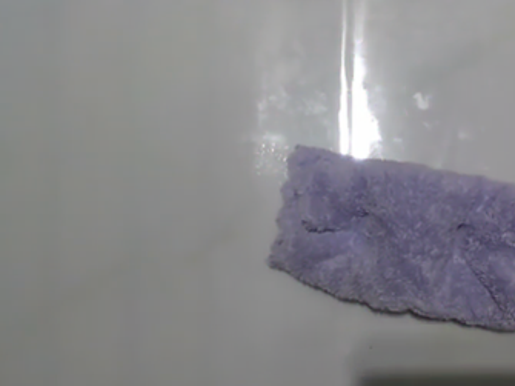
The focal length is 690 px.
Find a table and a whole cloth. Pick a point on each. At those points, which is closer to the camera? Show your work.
Table: pixel (26, 211), depth ≈ 40.5 cm
Whole cloth: pixel (417, 237), depth ≈ 35.5 cm
Comparison: 35.5 < 40.5
Closer to the camera: whole cloth
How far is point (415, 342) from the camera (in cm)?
39.9
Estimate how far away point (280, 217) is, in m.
0.395
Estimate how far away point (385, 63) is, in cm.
39.8
